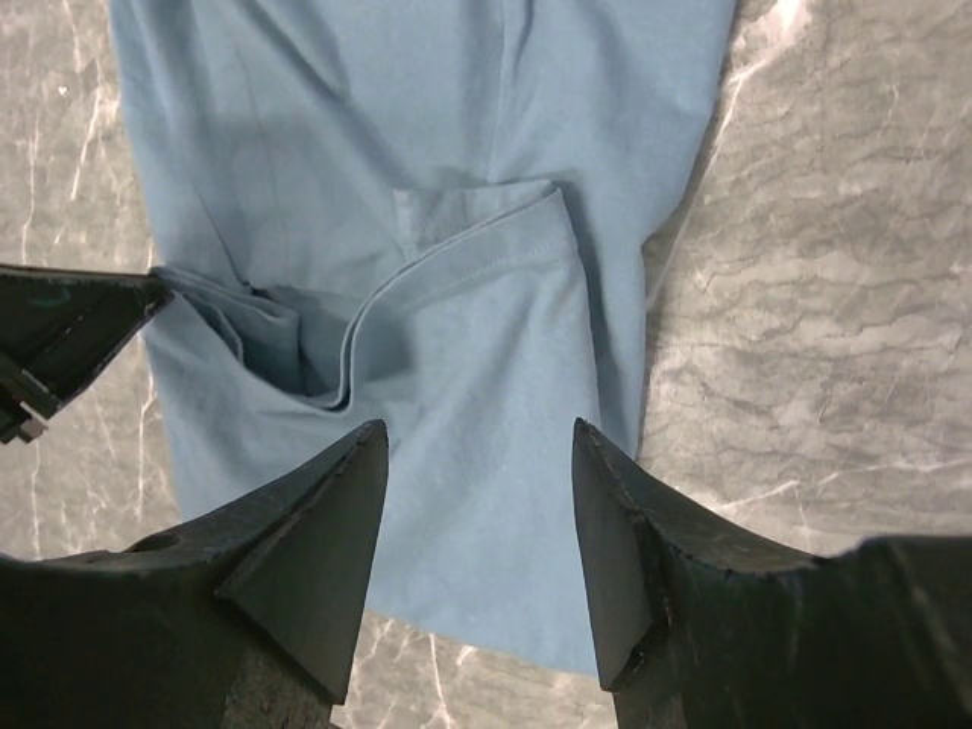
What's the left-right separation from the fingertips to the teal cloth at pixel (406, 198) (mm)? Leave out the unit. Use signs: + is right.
-36
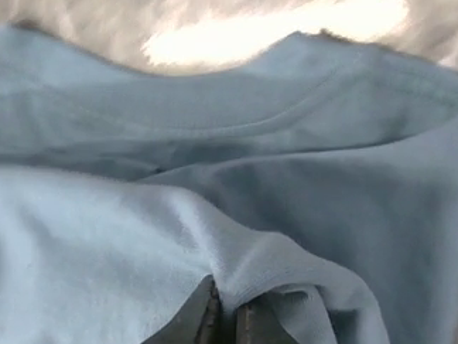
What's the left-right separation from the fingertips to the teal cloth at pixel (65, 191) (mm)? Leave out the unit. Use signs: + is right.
-64
